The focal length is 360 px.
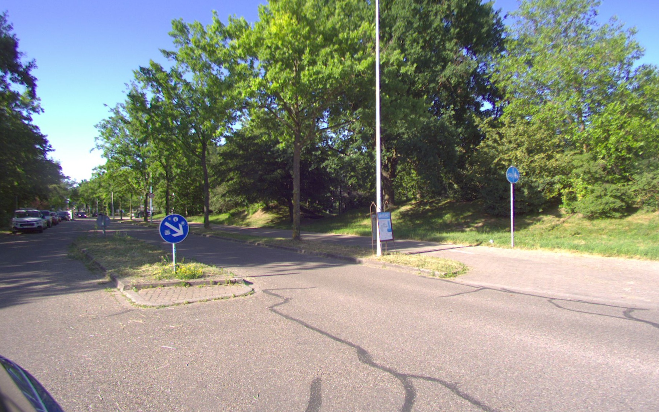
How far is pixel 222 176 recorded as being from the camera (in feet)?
99.1

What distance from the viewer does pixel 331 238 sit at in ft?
58.7

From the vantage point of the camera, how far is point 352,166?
21.6m

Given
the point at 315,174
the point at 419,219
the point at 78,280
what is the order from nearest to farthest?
1. the point at 78,280
2. the point at 419,219
3. the point at 315,174

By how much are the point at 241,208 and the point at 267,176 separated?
16281mm

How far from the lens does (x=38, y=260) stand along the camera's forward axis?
35.1 feet

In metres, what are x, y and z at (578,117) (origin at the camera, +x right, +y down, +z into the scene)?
(13.53, -4.67, 20.18)

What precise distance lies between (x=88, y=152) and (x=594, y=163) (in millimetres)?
48661

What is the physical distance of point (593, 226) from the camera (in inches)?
645

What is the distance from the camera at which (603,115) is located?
17491 millimetres

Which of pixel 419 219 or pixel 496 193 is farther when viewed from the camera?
pixel 419 219

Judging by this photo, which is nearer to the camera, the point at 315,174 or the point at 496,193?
the point at 496,193

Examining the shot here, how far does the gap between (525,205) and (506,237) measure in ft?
22.3

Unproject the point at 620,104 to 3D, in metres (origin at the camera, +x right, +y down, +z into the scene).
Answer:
(12.86, -4.39, 16.47)

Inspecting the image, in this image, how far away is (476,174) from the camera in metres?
20.6

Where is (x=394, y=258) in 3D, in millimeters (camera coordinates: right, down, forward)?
(1833, 1434, 10303)

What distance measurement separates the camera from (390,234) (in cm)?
1167

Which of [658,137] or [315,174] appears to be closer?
[658,137]

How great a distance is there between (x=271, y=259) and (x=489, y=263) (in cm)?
612

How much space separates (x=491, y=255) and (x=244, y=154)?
21.3 metres

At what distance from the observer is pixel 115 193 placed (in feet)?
207

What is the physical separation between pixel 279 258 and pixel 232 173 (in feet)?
75.8

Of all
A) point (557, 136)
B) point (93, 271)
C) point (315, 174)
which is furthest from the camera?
point (315, 174)
